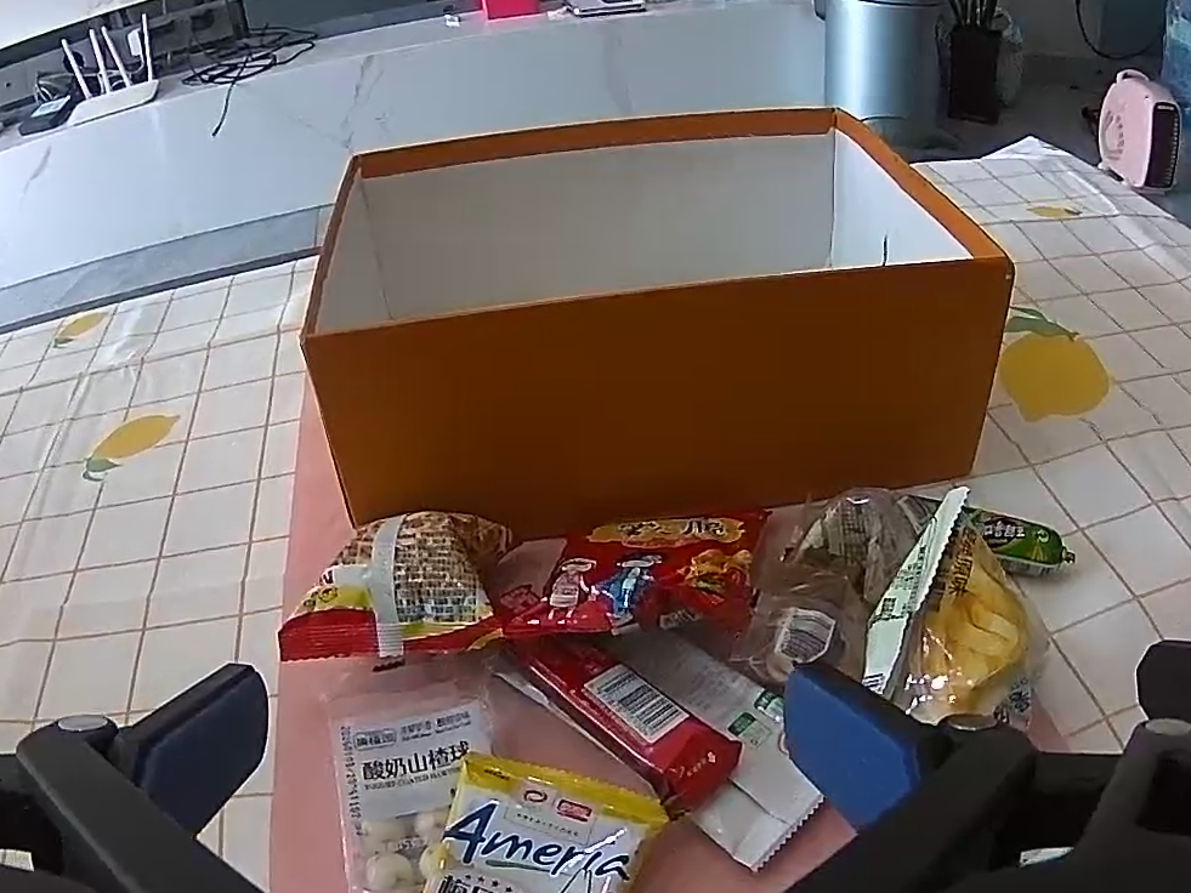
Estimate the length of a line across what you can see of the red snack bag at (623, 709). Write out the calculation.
Physical span ≈ 2.8 cm
Edges: (597, 743), (647, 681)
Apparent span = sqrt((647 - 597)^2 + (743 - 681)^2) = 80 px
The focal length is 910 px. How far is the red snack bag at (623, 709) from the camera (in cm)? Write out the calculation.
Depth = focal length * physical span / apparent span = 910 * 2.8 / 80 = 31.9 cm
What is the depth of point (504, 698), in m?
0.336
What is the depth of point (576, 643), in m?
0.325
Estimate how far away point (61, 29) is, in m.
1.675
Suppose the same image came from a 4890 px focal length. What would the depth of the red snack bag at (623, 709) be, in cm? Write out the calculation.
Depth = focal length * physical span / apparent span = 4890 * 2.8 / 80 = 171.2 cm
